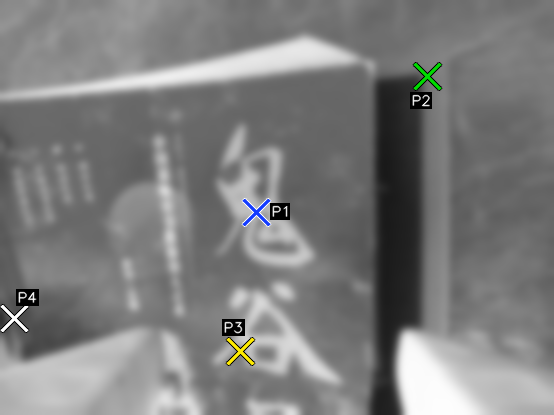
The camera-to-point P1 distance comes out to 12.1 cm.
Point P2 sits 11.4 cm from the camera.
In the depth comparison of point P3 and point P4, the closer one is point P3.
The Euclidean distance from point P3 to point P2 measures 10.4 cm.
